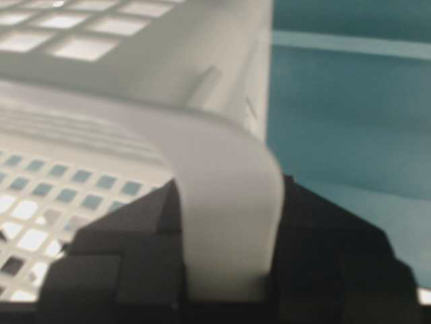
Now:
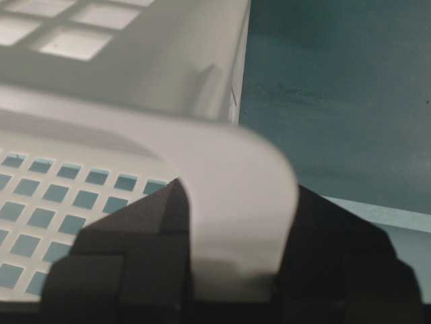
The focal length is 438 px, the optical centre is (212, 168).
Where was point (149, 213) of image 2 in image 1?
on the gripper
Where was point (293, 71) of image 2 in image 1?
out of view
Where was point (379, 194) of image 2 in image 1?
out of view
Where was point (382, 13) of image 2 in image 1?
out of view
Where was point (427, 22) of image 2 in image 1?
out of view
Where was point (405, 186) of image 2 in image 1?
out of view
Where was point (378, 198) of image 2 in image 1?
out of view
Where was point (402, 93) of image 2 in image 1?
out of view
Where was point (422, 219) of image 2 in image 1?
out of view
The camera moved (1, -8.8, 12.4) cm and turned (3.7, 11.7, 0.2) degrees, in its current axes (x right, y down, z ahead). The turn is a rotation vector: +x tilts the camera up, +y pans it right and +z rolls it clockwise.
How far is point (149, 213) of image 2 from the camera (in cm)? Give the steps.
Match in image 1: it moves with the camera, so can't triangulate
Estimated depth: about 10.8 cm
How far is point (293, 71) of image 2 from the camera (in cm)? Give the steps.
Match in image 1: out of view, so can't triangulate
Estimated depth: about 19.4 cm
